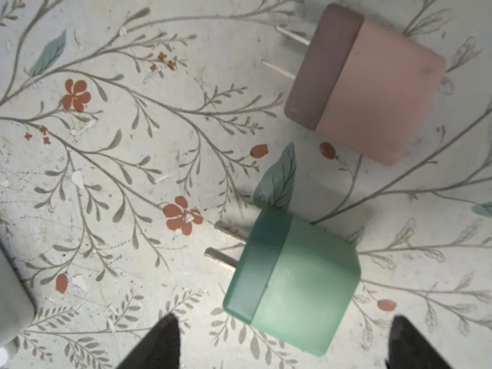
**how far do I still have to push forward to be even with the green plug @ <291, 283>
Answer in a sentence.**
Along the tool axis, the green plug @ <291, 283> sits beyond the tool tip by 0.026 m.

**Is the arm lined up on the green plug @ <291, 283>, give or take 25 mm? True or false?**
true

